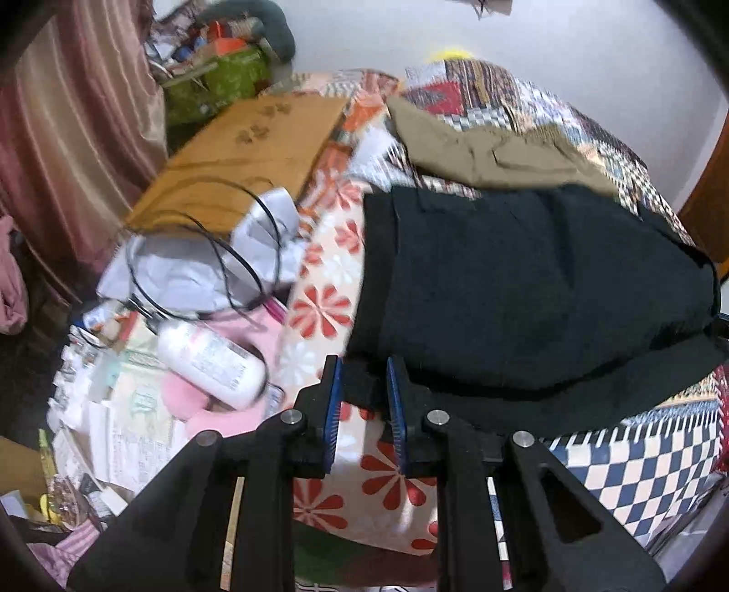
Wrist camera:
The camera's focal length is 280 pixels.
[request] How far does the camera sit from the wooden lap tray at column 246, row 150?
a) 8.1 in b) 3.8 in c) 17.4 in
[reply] c)
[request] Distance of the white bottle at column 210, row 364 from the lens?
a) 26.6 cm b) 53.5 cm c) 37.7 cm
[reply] a)
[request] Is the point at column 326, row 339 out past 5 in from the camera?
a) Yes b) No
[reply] a)
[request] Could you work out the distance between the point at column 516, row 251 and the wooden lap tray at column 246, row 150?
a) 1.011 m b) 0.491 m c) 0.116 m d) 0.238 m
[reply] b)
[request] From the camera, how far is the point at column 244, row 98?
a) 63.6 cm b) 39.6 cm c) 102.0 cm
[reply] c)
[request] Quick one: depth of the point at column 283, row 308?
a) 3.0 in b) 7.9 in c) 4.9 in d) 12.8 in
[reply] d)
